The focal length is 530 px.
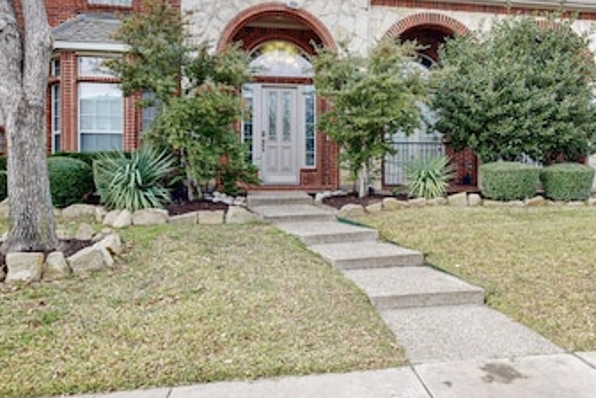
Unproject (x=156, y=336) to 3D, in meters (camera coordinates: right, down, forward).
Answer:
(-1.06, 1.07, 4.53)

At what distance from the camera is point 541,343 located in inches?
160

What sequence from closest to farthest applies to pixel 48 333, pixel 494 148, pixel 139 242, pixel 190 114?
pixel 48 333
pixel 139 242
pixel 190 114
pixel 494 148

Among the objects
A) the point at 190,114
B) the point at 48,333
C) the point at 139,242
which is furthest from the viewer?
the point at 190,114

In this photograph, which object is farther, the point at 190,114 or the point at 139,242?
the point at 190,114

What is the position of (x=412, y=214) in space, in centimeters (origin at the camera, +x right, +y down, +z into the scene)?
(216, 28, 969)

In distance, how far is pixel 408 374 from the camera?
143 inches

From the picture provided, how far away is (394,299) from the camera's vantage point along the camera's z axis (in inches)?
203

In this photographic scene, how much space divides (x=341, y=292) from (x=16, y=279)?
3447 mm

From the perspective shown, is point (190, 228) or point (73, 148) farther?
point (73, 148)

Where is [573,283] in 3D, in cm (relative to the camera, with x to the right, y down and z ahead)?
(303, 94, 546)

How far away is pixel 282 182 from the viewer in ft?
43.5

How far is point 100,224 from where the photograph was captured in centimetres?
911

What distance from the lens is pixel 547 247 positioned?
6.91 m

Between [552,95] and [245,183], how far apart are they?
22.6 ft

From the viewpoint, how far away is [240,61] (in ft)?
33.5

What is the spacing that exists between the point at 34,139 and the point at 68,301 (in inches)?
88.6

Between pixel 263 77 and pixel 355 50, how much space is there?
2.41 m

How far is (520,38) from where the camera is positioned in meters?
11.3

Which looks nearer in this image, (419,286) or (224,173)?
(419,286)

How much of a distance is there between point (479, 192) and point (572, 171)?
6.86ft

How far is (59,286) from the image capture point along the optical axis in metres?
6.07

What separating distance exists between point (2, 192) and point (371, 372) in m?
9.40
